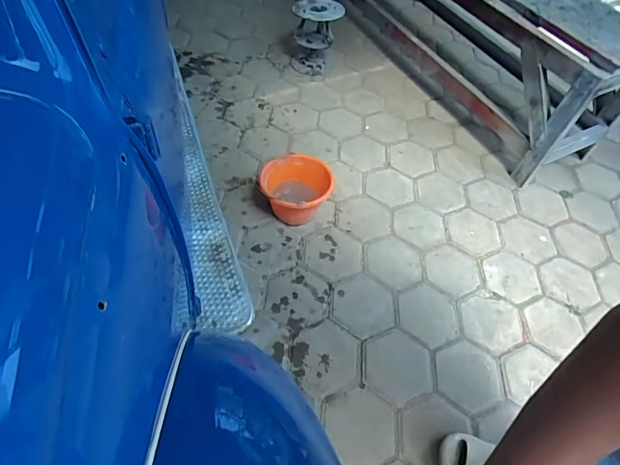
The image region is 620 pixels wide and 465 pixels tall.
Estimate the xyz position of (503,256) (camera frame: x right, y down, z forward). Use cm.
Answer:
(67.2, 8.4, 142.6)

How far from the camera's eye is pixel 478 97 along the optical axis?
1645 millimetres

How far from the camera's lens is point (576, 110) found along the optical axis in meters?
1.310

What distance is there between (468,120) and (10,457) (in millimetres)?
1963

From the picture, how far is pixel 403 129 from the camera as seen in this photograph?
1760 millimetres

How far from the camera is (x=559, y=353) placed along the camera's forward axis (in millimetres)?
1215

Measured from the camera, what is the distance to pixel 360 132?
5.718 ft

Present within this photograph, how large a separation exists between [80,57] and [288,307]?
3.049 ft

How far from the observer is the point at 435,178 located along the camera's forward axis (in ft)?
5.263

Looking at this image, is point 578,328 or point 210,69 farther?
point 210,69

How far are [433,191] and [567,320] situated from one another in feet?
2.017

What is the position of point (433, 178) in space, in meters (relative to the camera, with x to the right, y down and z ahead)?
(0.484, -0.213, 1.606)

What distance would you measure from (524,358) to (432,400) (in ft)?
1.049

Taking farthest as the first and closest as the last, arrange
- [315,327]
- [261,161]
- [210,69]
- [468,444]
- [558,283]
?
[210,69] → [261,161] → [558,283] → [315,327] → [468,444]

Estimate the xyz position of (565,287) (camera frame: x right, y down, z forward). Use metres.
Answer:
(0.846, 0.184, 1.358)

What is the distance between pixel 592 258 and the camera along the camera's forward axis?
1.433 metres

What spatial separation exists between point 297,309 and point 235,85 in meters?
1.141

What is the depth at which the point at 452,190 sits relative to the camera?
157.1 centimetres

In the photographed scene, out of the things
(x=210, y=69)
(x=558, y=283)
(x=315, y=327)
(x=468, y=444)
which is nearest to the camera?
(x=468, y=444)

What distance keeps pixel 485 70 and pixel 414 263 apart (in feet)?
4.406

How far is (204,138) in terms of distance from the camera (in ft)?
5.340

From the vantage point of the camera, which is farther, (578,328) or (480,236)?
(480,236)

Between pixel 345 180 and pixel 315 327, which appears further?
pixel 345 180
